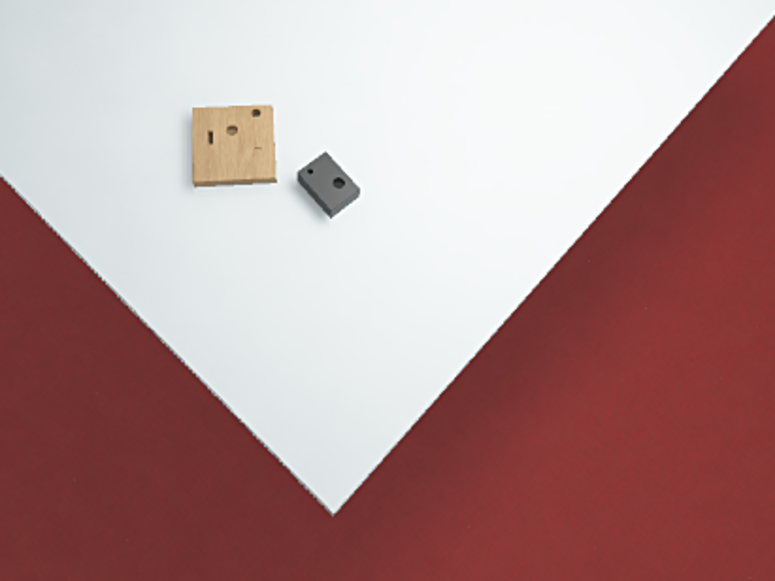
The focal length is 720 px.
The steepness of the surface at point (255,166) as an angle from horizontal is 0°.
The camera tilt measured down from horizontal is 72°.
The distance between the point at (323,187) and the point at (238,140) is 134 millimetres.
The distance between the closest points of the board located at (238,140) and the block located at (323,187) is 26 millimetres.
